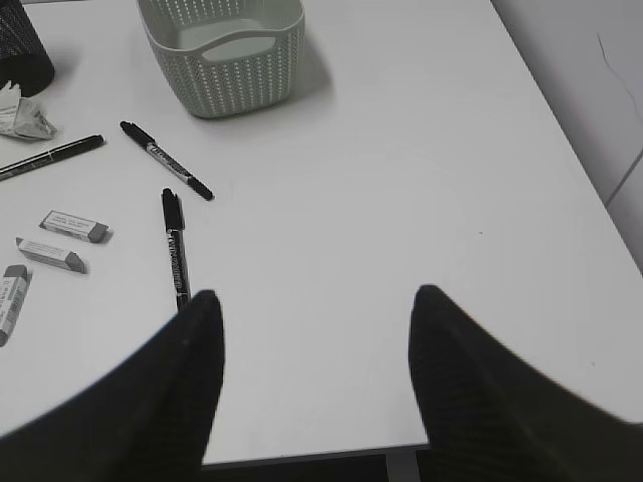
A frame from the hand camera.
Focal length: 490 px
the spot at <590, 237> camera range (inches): 16
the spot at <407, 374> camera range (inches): 14
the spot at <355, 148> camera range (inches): 19
